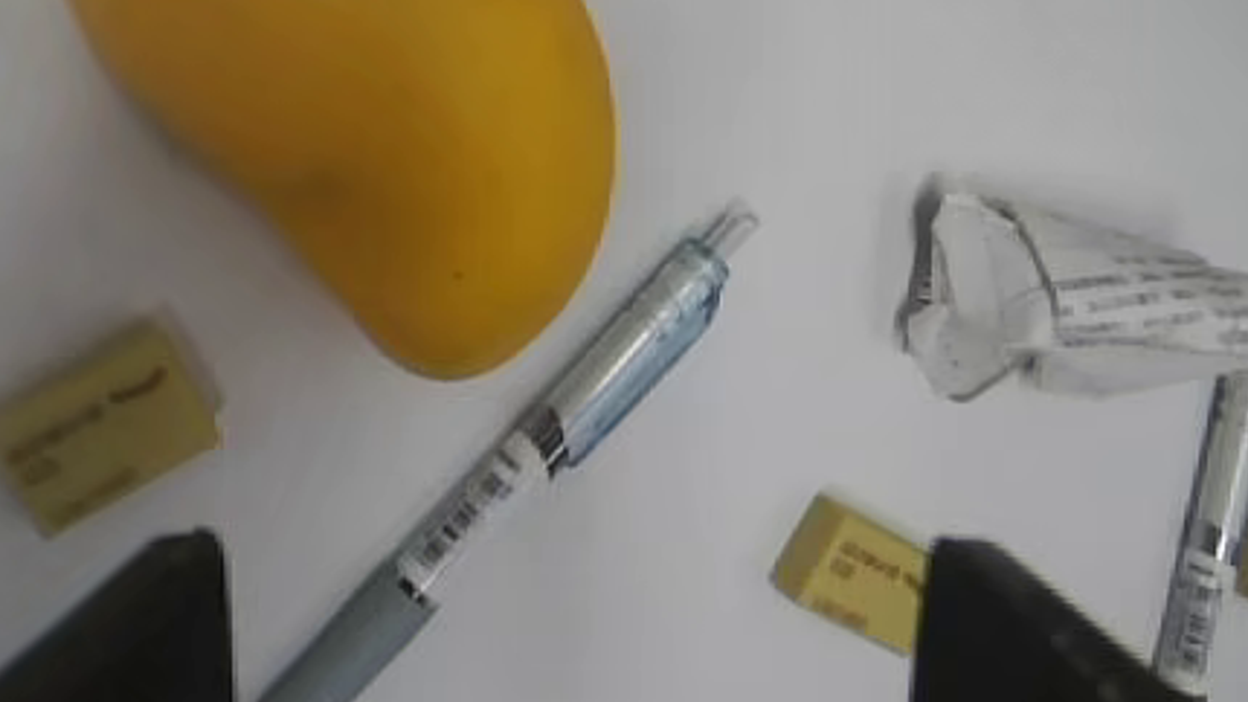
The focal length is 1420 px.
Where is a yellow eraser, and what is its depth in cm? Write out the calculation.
Pixel: (123, 413)
Edges: (10, 484), (192, 375)
Apparent span = sqrt((192 - 10)^2 + (484 - 375)^2) = 212 px
Actual span ≈ 3.3 cm
Depth = focal length * actual span / apparent span = 1420 * 3.3 / 212 = 22.1 cm
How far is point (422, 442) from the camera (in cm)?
26.9
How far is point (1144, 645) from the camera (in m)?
0.35
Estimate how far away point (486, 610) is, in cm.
28.2
